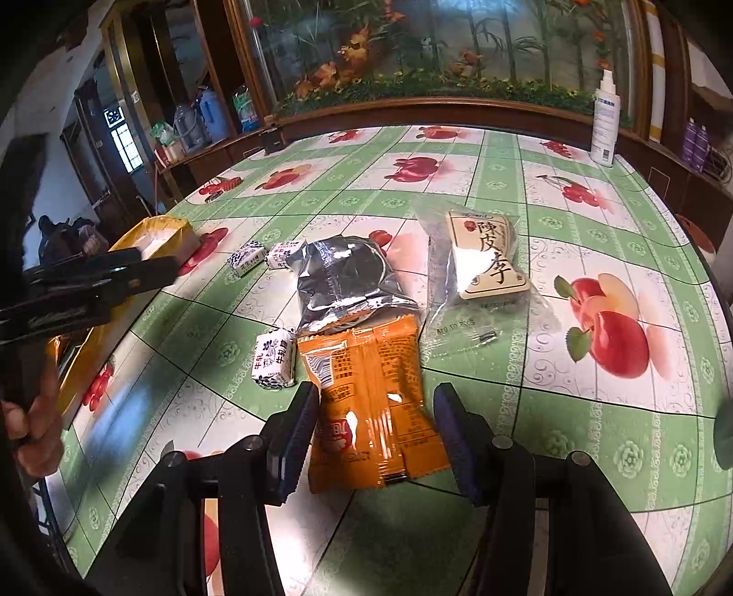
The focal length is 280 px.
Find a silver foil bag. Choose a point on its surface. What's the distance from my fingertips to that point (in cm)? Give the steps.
Where the fingertips would meet: pixel (376, 393), depth: about 12.9 cm
Silver foil bag: pixel (348, 280), depth: about 16.0 cm
Ahead = object depth - fingertip depth = 16.0 - 12.9 = 3.1 cm
Right of the fingertips: about -1.6 cm
Down from the fingertips: about -5.7 cm
Straight-line distance = sqrt(ahead^2 + right^2 + down^2) = sqrt(3.1^2 + (-1.6)^2 + (-5.7)^2) = 6.7 cm
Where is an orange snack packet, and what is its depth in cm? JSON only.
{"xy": [371, 403], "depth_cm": 12.2}
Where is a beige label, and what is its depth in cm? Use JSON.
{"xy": [480, 261], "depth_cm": 13.8}
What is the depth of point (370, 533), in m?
0.09
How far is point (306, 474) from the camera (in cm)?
11.5
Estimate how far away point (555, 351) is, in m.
0.13
